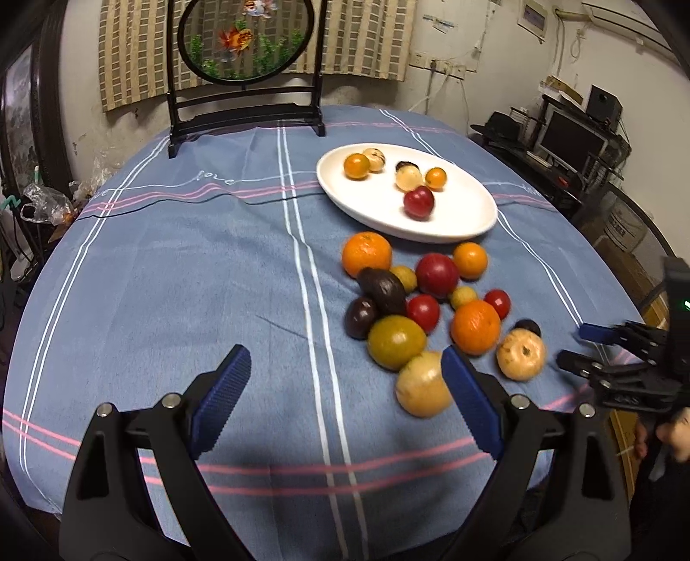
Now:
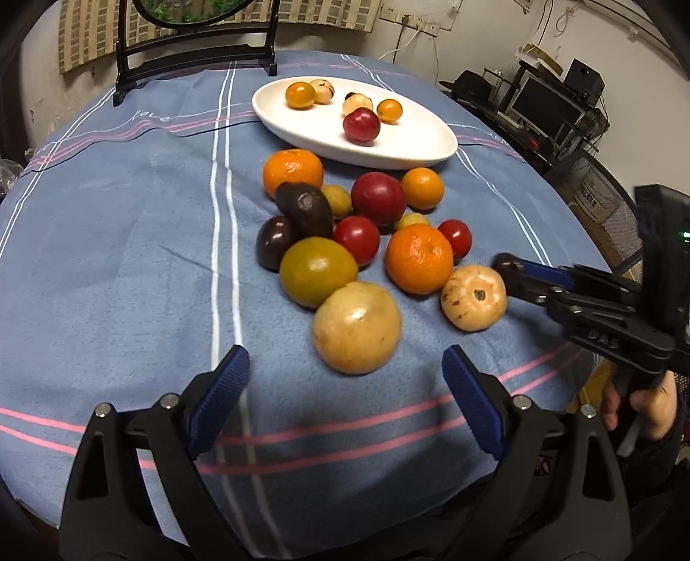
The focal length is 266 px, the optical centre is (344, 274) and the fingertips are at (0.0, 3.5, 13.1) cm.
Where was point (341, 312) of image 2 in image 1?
[419, 375]
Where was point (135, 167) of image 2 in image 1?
[213, 234]
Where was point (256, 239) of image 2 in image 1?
[344, 314]
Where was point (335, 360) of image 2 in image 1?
[413, 409]
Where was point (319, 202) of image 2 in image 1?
[397, 288]
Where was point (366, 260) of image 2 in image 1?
[431, 328]
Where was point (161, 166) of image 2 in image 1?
[241, 238]
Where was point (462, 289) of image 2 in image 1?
[507, 350]
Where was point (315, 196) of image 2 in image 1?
[393, 283]
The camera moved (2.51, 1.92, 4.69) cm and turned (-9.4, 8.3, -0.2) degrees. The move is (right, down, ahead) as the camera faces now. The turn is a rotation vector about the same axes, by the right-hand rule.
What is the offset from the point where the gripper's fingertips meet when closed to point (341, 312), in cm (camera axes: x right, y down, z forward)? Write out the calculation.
Match in image 1: (419, 375)
Lens distortion: too large to triangulate
Estimated depth ≈ 11.6 cm
Right of the camera = (x - centre x) × depth / focal length = (341 - 344) × 11.6 / 266 = -0.1 cm
Down from the camera = (y - centre y) × depth / focal length = (312 - 274) × 11.6 / 266 = 1.7 cm
Offset = (right, down, depth) - fingertips = (-0.1, 1.7, 11.6) - (0.0, 3.5, 13.1) = (-0.1, -1.8, -1.5) cm
Between the fingers? no
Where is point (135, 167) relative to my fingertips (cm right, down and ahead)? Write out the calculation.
Match in image 1: (213, 234)
Lens distortion: too large to triangulate
Estimated depth ≈ 18.0 cm
Right of the camera ≈ -20.1 cm
Down from the camera ≈ -10.2 cm
Offset = (right, down, depth) - fingertips = (-20.1, -10.2, 18.0) - (0.0, 3.5, 13.1) = (-20.1, -13.7, 4.9) cm
Between the fingers? no
